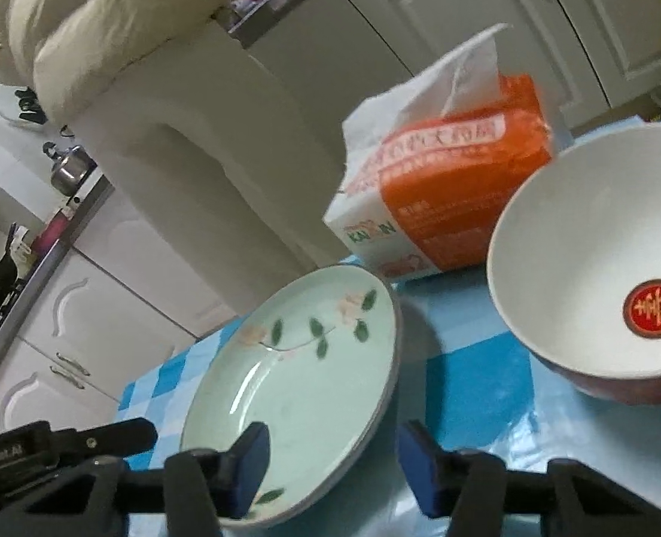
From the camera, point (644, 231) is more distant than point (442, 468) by 5.7 cm.
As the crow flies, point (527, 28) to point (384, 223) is 88.5 cm.
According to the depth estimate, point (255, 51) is 92.8 cm from the camera.
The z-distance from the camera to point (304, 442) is 22.2 cm.
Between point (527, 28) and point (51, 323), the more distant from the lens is point (51, 323).
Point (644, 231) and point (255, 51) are 96.5 cm apart.
